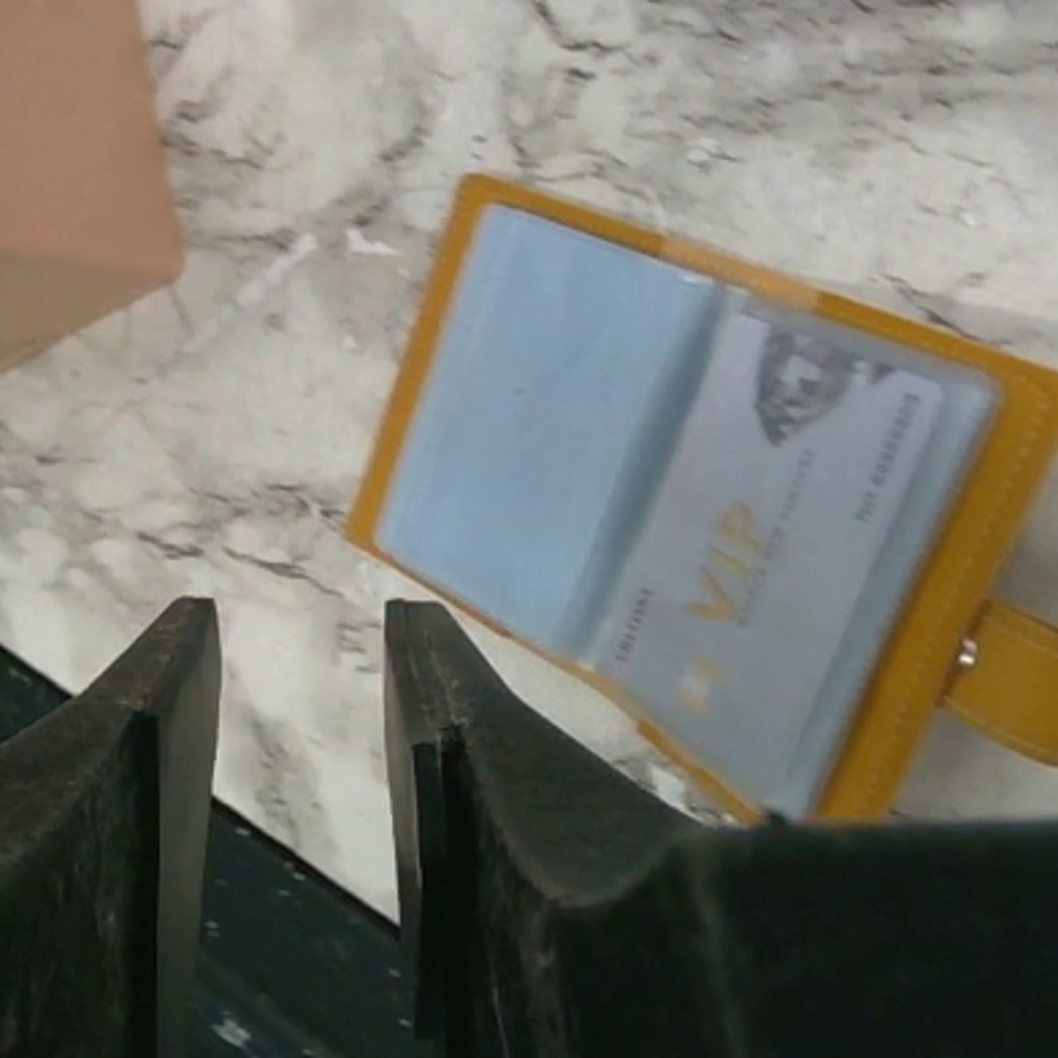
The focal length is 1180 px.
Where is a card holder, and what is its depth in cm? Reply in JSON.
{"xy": [975, 658], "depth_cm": 20.3}
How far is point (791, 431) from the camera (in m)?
0.23
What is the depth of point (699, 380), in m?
0.25
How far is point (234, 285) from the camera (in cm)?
35.7
